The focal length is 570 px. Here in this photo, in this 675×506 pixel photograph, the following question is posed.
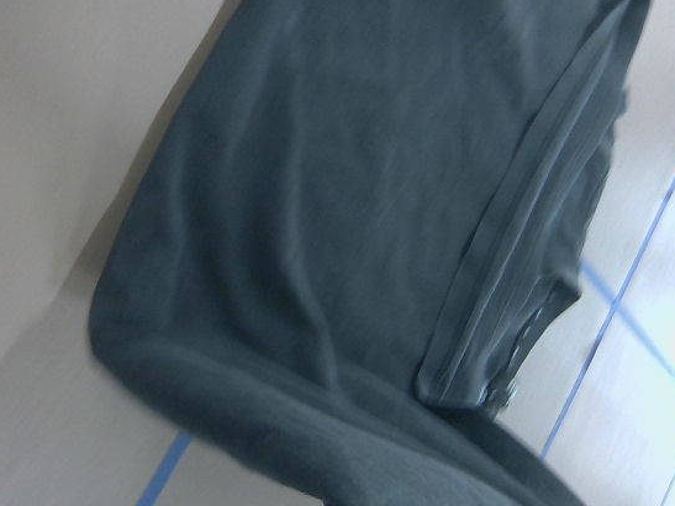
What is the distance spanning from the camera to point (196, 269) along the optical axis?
284 millimetres

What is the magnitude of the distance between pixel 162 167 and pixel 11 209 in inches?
2.57

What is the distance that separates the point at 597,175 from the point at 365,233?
237mm

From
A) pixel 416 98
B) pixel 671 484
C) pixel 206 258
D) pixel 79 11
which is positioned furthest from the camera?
pixel 671 484

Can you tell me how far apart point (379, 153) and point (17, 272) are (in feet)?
0.66

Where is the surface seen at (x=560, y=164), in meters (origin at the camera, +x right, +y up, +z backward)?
(0.169, 0.067, -0.441)

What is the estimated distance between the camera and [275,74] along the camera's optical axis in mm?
291

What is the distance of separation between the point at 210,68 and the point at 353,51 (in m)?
0.09

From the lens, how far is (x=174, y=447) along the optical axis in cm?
30.3

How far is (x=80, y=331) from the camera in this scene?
260 mm

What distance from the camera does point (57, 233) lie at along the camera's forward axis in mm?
245

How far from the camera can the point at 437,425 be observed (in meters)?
0.39

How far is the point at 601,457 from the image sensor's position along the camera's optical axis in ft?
2.10

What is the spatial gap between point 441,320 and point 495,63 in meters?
0.18

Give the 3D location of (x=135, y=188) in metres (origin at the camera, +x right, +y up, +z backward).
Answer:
(-0.093, 0.030, -0.261)

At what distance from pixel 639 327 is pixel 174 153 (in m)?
0.55

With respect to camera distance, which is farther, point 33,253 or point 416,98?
point 416,98

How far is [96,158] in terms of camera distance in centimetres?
24.8

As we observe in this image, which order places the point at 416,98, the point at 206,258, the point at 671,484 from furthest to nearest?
1. the point at 671,484
2. the point at 416,98
3. the point at 206,258

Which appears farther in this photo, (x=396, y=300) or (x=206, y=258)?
(x=396, y=300)

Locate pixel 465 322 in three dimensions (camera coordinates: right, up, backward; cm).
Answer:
(9.0, -4.9, -40.6)

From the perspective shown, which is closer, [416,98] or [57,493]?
[57,493]

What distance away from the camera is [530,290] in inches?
17.57
